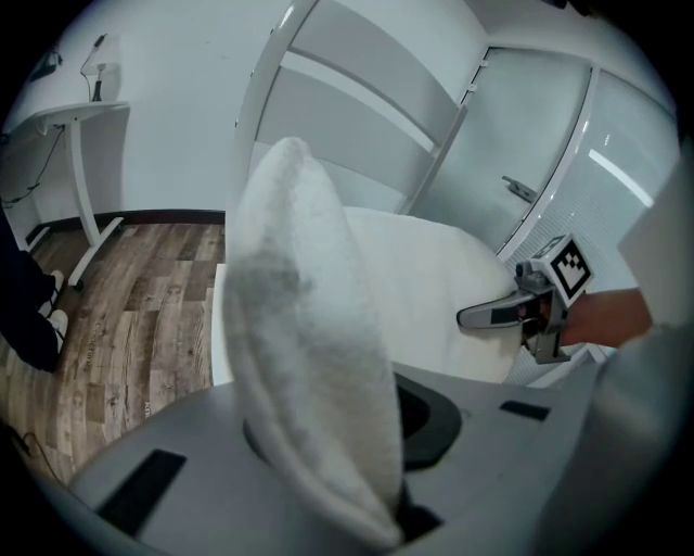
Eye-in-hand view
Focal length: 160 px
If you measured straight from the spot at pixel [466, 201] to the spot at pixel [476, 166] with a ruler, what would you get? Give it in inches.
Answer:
11.3 inches
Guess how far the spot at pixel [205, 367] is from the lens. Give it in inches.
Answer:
16.6 inches
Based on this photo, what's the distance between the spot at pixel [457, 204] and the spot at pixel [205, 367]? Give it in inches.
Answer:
68.6 inches
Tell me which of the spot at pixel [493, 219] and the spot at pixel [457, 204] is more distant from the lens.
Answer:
the spot at pixel [457, 204]
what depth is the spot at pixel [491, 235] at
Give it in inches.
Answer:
35.1 inches
